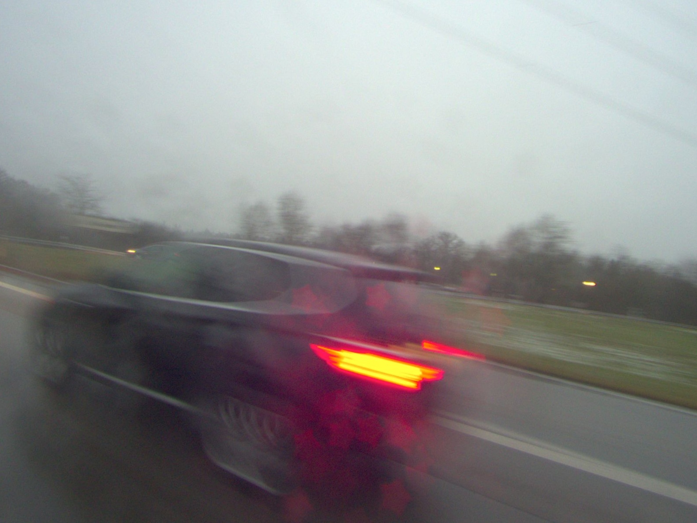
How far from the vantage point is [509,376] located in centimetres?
1043

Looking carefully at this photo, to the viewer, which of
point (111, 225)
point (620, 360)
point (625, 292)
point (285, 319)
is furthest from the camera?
point (625, 292)

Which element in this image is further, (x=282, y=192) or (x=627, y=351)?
(x=282, y=192)

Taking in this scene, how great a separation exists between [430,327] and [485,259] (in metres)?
65.9

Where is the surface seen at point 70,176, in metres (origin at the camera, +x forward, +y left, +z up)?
(13.88, 8.74, 2.57)

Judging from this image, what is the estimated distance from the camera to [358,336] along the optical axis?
2.52 meters

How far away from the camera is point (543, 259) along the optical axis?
54.7 metres

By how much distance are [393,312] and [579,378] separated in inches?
334

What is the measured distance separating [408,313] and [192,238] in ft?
49.0

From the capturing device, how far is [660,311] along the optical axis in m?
57.8

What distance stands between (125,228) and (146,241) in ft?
2.46

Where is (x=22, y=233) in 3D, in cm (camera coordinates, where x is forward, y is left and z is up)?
(1561, 1150, 93)

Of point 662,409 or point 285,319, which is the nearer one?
point 285,319

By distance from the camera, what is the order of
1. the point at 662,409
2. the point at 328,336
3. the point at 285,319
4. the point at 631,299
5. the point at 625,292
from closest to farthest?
the point at 328,336
the point at 285,319
the point at 662,409
the point at 625,292
the point at 631,299

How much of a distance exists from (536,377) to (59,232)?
1434 cm

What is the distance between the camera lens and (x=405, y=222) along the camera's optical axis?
181ft

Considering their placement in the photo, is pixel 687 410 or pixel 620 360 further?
pixel 620 360

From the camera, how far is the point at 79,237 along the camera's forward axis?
1416 centimetres

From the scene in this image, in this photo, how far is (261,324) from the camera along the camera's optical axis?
267 centimetres

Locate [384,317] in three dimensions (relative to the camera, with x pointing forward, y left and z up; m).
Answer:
(2.47, -0.21, -0.31)

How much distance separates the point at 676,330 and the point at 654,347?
1703cm

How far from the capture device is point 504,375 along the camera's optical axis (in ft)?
27.9

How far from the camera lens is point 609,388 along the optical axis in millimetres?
8683
